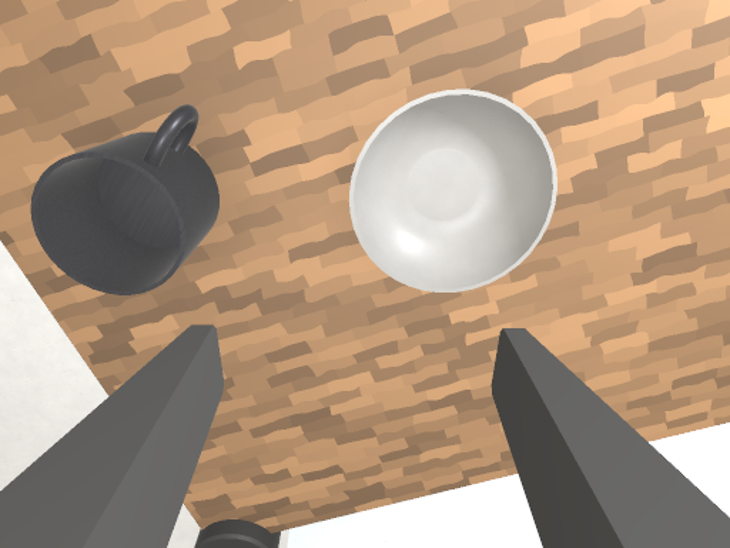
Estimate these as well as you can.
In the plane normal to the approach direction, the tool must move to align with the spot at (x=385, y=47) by 1.7 cm right and 5.7 cm up.
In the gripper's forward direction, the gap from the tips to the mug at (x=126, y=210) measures 26.1 cm.
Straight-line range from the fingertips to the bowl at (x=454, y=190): 27.5 cm.
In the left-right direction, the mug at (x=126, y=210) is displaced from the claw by 17.9 cm left.
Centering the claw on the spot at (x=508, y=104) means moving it 9.2 cm right and 2.6 cm up.
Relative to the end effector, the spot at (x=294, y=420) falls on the left.
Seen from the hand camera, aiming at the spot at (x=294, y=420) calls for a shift down.
